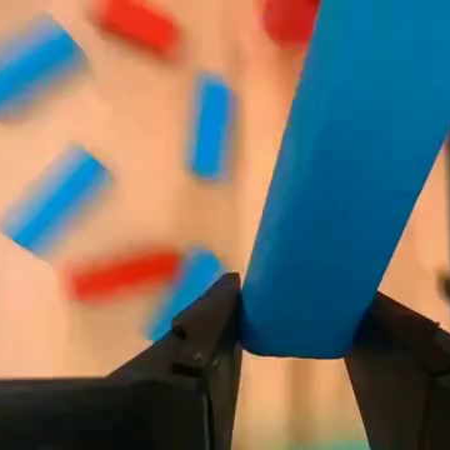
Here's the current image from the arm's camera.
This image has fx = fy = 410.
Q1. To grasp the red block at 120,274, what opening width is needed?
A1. 2.2 cm

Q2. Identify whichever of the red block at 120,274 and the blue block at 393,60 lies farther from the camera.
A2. The red block

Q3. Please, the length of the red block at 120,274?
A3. 7.7 cm

